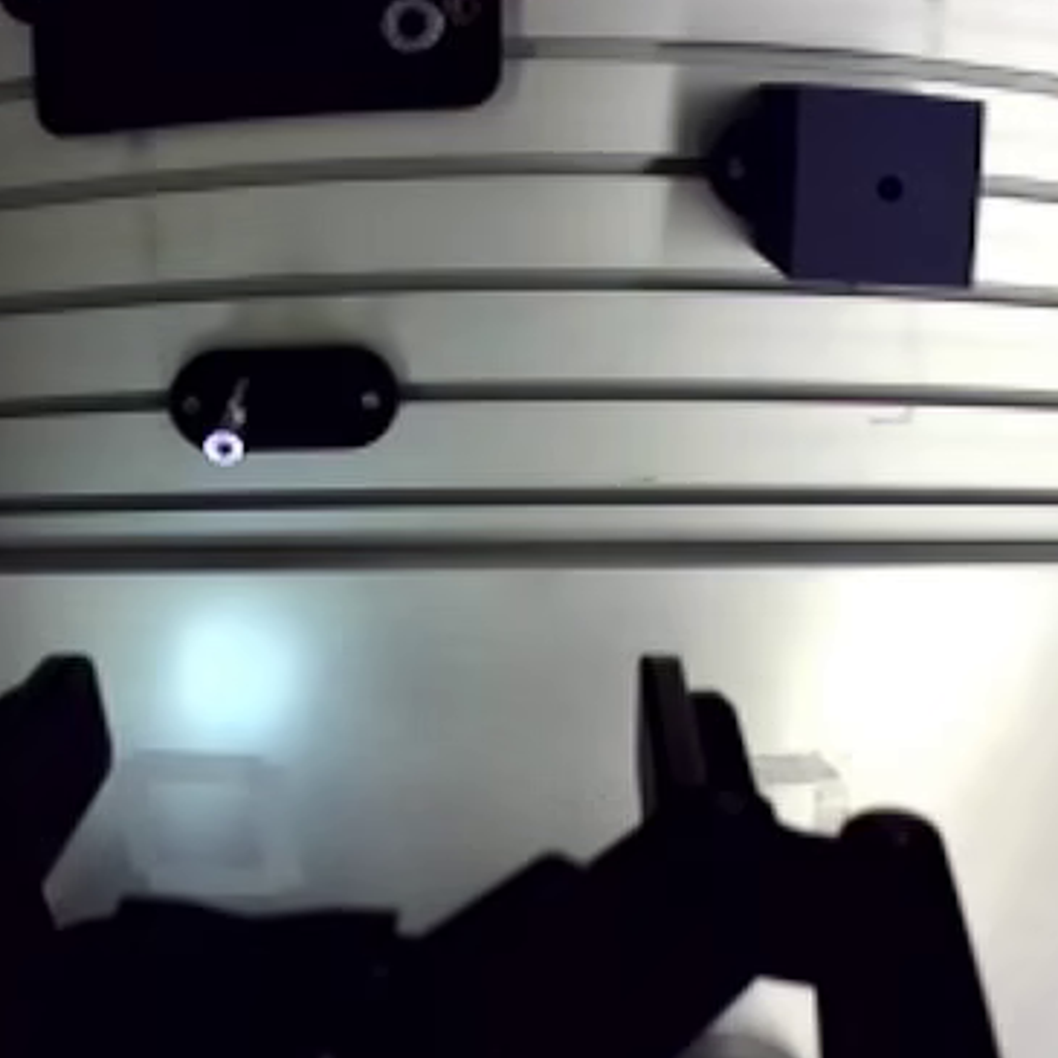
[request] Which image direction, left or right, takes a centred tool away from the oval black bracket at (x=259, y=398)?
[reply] right
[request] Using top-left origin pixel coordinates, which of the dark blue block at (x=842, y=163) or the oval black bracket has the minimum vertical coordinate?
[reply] the dark blue block
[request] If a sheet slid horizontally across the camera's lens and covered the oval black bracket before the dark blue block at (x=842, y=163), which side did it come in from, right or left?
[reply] left
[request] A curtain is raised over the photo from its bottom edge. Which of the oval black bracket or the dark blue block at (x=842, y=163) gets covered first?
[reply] the oval black bracket
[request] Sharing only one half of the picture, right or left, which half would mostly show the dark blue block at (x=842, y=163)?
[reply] right
